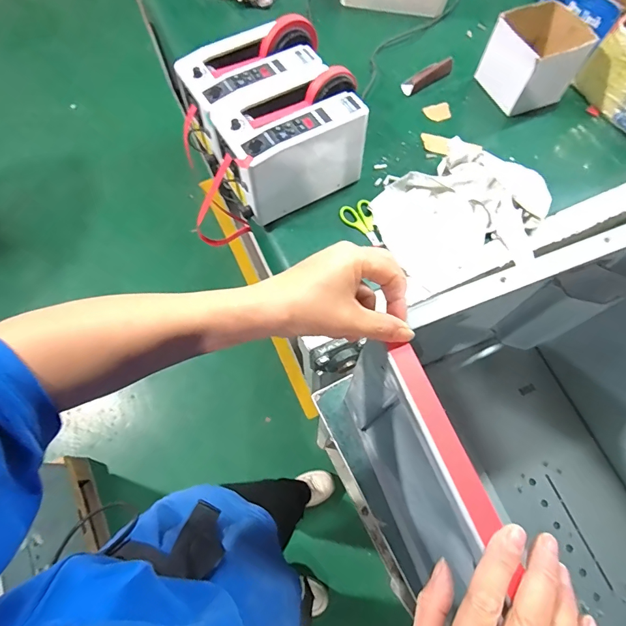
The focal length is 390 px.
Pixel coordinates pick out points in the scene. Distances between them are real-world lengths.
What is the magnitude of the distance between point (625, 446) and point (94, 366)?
0.601m

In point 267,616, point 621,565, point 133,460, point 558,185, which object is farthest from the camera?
point 133,460

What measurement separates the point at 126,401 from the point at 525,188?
1.277 m

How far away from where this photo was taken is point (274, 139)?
0.562m

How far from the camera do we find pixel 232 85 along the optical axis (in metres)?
0.613

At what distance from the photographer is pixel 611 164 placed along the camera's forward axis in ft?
2.538

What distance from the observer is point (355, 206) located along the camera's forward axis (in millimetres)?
687

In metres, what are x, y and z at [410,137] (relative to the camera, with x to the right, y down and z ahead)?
(0.190, -0.342, 0.759)

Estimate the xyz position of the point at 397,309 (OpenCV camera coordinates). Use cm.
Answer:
(5.8, -0.2, 26.9)

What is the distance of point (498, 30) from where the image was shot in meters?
0.729

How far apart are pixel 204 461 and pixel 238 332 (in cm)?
118.6

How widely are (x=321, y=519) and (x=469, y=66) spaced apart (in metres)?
1.216

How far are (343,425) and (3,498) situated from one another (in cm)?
39.9

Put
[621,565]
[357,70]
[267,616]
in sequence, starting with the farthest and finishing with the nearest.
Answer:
[357,70] > [621,565] > [267,616]

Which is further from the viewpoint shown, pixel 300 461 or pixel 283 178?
pixel 300 461

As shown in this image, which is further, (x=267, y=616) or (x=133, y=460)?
(x=133, y=460)

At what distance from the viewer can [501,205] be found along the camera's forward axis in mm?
647

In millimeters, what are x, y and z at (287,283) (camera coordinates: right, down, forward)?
(-16, -19, 248)

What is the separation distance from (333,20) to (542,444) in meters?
0.997

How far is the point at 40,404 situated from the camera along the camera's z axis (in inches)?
9.44

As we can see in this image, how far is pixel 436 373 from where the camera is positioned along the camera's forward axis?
0.598 meters

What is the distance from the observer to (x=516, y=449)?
54.6 cm

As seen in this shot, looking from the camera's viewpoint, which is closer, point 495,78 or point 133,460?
point 495,78
